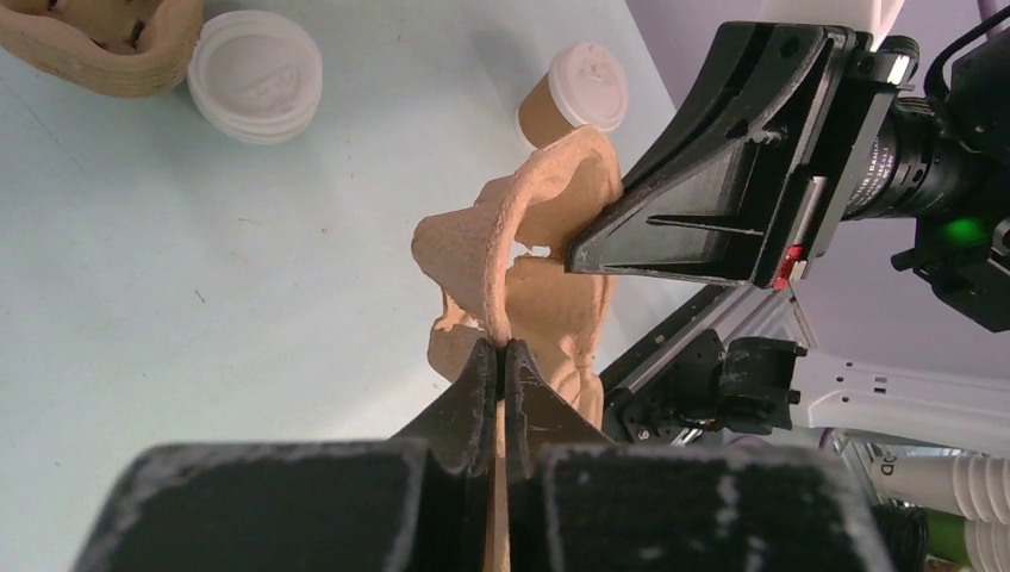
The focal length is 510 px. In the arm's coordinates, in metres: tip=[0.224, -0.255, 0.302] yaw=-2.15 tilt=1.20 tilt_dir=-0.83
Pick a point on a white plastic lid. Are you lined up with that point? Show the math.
White plastic lid: at (587, 78)
Spot straight below the gripper: (303, 391)
Gap right in the image ≈ 0.208 m
Gap up in the image ≈ 0.289 m
Image right, in the arm's axes = (cos(yaw), sin(yaw)) = (cos(-2.15), sin(-2.15)) = (-0.547, -0.837)
Image up, in the arm's axes = (-sin(yaw), cos(yaw)) = (0.837, -0.547)
Move = gap right × image right + gap up × image up = 0.208 × (-0.547, -0.837) + 0.289 × (0.837, -0.547) = (0.128, -0.332) m
Target = tip + move = (0.224, -0.255) + (0.128, -0.332) = (0.352, -0.587) m
Distance to move = √(0.128² + (-0.332)²) = 0.356 m
Lined up (within 0.02 m)? 0.356 ≥ 0.02, so no
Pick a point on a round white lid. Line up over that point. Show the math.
Round white lid: at (257, 60)
Spot straight below the gripper: (303, 391)
Gap right in the image ≈ -0.063 m
Gap up in the image ≈ 0.244 m
Image right, in the arm's axes = (cos(yaw), sin(yaw)) = (cos(-2.15), sin(-2.15)) = (-0.547, -0.837)
Image up, in the arm's axes = (-sin(yaw), cos(yaw)) = (0.837, -0.547)
Move = gap right × image right + gap up × image up = -0.063 × (-0.547, -0.837) + 0.244 × (0.837, -0.547) = (0.239, -0.081) m
Target = tip + move = (0.224, -0.255) + (0.239, -0.081) = (0.463, -0.336) m
Distance to move = √(0.239² + (-0.081)²) = 0.252 m
Lined up to begin with (within 0.02 m)? 0.252 ≥ 0.02, so no
